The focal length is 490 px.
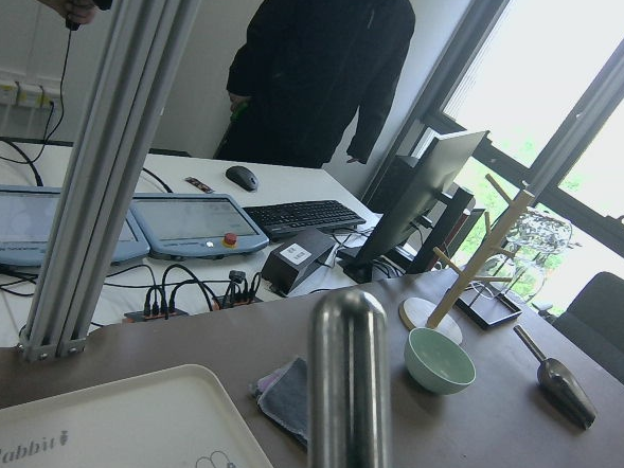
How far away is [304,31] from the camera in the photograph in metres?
1.498

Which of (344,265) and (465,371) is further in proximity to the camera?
(344,265)

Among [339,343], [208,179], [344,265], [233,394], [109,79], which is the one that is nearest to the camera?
[339,343]

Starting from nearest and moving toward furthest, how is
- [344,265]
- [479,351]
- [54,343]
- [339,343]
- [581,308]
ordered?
1. [339,343]
2. [54,343]
3. [479,351]
4. [344,265]
5. [581,308]

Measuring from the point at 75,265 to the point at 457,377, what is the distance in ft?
2.222

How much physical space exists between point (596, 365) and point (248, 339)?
3.426 feet

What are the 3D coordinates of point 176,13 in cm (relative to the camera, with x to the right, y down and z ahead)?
(-11.3, -18.5, 41.4)

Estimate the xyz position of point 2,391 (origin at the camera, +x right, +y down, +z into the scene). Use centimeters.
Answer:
(-31.9, 16.3, 50.8)

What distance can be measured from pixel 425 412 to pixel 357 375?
2.503ft

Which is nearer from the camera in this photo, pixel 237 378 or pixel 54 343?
pixel 54 343

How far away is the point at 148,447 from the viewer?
52.9cm

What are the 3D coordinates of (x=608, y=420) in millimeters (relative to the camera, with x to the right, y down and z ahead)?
(648, 409, 1065)

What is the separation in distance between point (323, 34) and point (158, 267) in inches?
37.85

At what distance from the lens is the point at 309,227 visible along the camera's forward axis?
1.251m

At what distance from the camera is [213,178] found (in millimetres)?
1325

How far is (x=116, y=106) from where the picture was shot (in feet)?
1.429

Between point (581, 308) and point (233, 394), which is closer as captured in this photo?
point (233, 394)

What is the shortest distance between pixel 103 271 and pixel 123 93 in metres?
0.201

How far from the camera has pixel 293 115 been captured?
1.635m

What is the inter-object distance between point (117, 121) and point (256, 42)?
1186mm

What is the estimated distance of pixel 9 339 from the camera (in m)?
0.606

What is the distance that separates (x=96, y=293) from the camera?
546 mm

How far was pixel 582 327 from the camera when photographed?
83.81 inches
